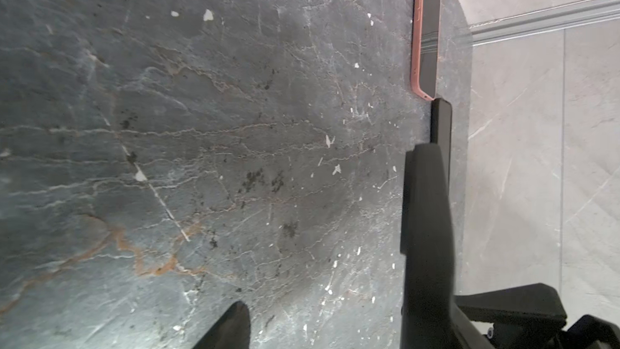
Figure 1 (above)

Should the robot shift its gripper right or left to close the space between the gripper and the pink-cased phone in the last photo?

right

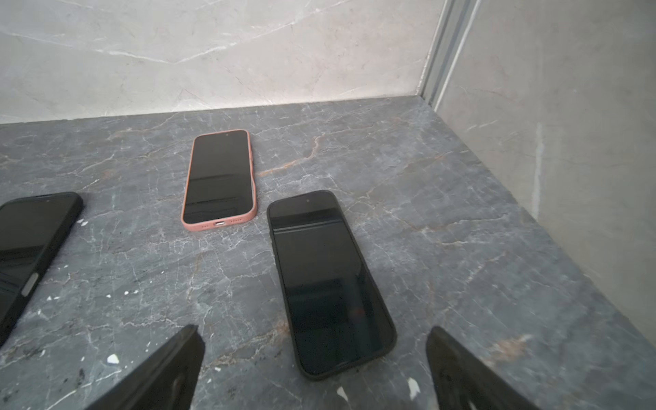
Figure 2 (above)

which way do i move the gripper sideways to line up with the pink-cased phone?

left

